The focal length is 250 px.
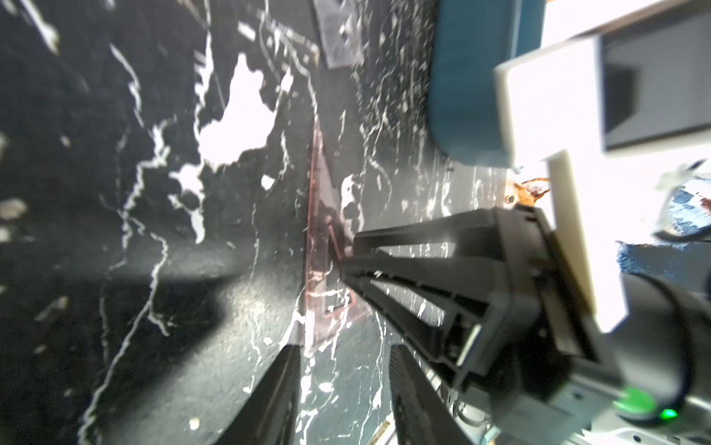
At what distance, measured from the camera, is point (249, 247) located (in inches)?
4.21

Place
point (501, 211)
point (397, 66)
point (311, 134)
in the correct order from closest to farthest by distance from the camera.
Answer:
point (311, 134), point (501, 211), point (397, 66)

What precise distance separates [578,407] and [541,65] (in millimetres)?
114

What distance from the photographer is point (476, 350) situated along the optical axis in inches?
4.64

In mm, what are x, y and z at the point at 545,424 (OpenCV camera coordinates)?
(83, 81, 104)

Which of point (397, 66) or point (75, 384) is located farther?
point (397, 66)

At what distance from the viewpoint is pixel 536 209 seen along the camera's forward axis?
0.157 metres

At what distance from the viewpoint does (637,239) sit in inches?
19.05

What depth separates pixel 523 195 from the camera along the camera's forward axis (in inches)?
23.87

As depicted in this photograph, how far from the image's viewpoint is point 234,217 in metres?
0.101

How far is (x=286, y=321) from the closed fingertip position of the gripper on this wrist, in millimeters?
44

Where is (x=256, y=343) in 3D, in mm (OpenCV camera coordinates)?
(-42, 54, 115)

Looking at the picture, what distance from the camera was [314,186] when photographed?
0.433ft

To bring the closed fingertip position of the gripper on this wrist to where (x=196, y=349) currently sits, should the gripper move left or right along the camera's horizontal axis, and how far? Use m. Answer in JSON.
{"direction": "left", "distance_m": 0.058}

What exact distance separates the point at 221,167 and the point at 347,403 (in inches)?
6.69

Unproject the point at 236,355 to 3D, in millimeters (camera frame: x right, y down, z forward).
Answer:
(-48, 56, 107)

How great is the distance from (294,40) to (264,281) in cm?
10.5

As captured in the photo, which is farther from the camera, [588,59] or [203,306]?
[203,306]

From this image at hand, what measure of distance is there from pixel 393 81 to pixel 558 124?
12.2 cm

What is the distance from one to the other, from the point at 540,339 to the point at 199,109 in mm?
160

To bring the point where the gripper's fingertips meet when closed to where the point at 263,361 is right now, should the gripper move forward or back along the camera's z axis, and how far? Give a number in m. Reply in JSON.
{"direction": "forward", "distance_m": 0.023}

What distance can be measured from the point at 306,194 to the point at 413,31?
0.521ft

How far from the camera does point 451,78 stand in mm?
199

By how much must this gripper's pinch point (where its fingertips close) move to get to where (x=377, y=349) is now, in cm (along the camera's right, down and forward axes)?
(2.4, 4.9, 10.5)

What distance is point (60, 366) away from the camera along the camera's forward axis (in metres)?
0.068

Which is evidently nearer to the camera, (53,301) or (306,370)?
(53,301)

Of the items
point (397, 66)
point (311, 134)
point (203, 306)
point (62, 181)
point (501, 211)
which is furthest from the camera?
point (397, 66)
